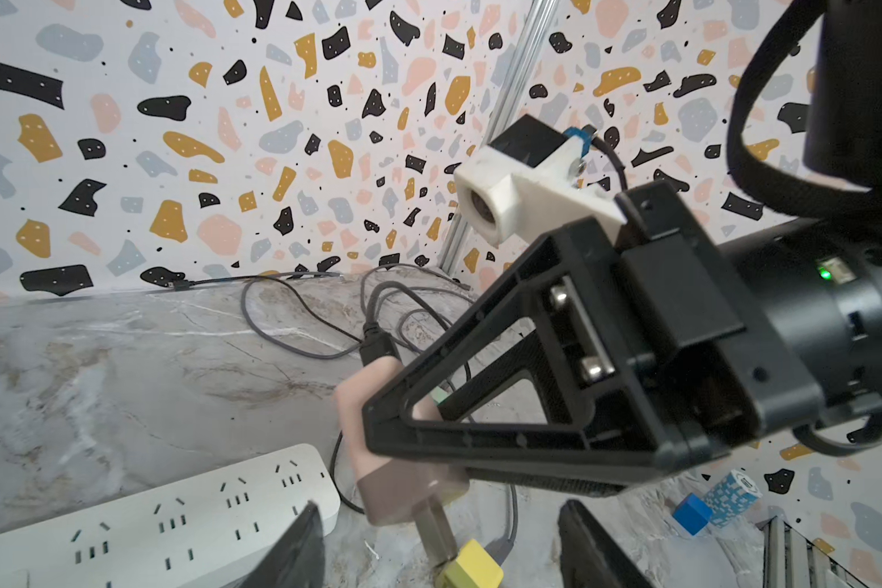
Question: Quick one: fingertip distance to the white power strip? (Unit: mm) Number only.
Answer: 278

